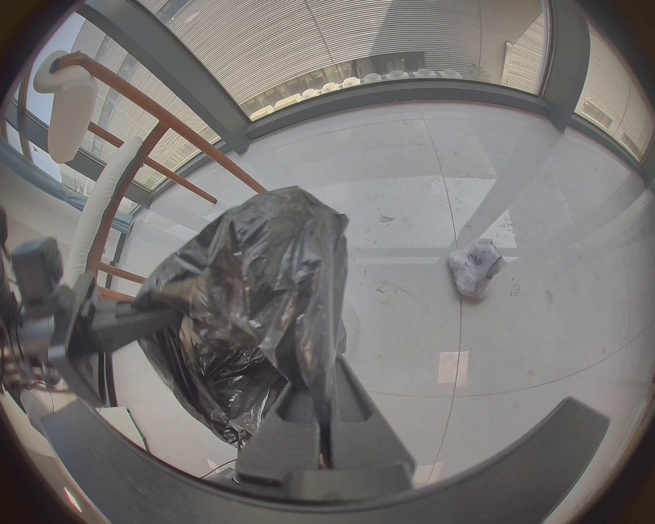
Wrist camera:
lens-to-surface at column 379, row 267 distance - 15.0 inches
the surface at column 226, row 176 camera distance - 28.3 inches
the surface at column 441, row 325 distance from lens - 11.9 inches
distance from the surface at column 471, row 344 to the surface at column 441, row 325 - 2.9 inches
